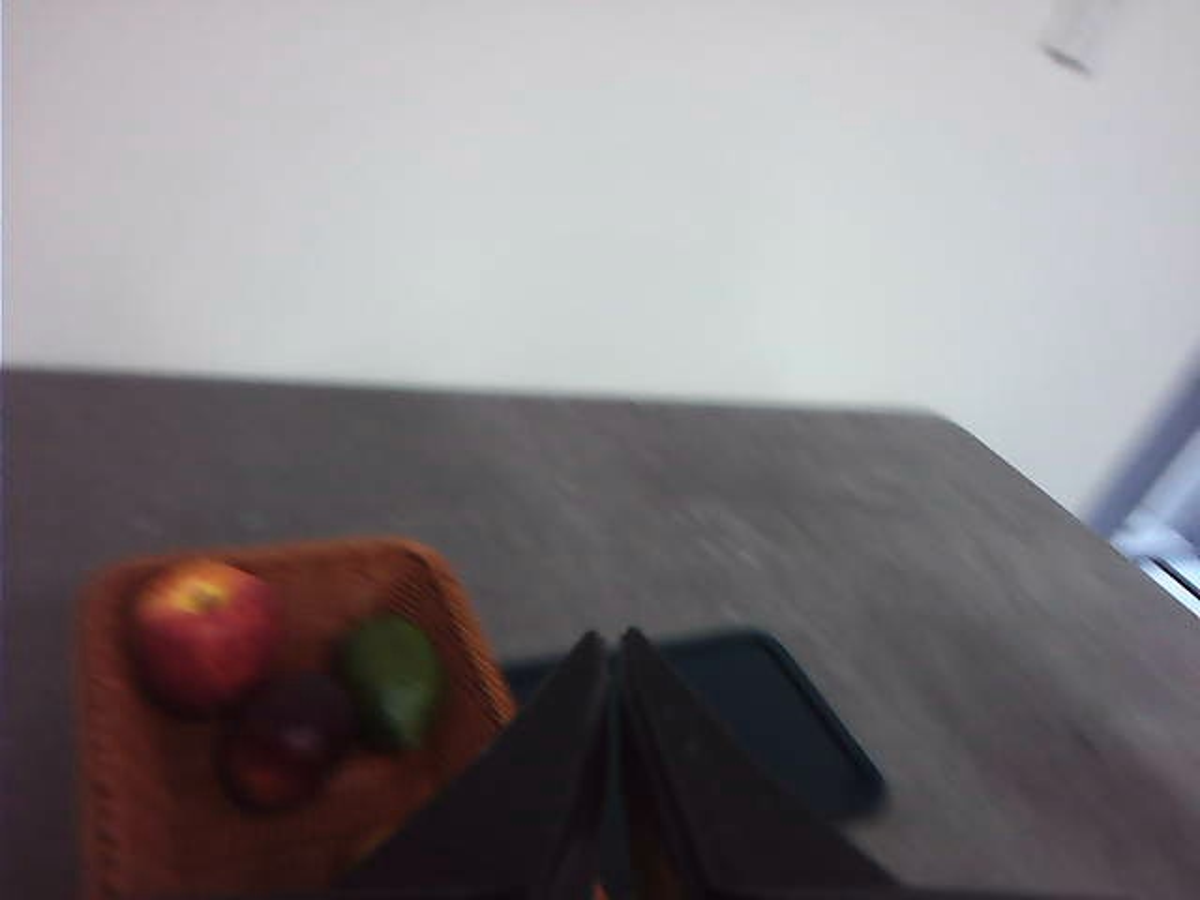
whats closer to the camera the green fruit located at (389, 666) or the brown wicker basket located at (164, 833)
Out of the green fruit located at (389, 666) and the brown wicker basket located at (164, 833), closest to the camera is the brown wicker basket.
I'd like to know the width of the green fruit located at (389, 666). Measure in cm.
Measured across, the green fruit located at (389, 666) comes to 4.7 cm.
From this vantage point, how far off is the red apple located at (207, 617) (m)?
The red apple located at (207, 617) has a depth from the camera of 0.422 m.
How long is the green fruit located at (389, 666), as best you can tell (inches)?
Measured along its longest side, the green fruit located at (389, 666) is about 2.9 in.
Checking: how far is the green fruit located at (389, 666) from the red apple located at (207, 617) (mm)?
The 3D distance between the green fruit located at (389, 666) and the red apple located at (207, 617) comes to 93 mm.
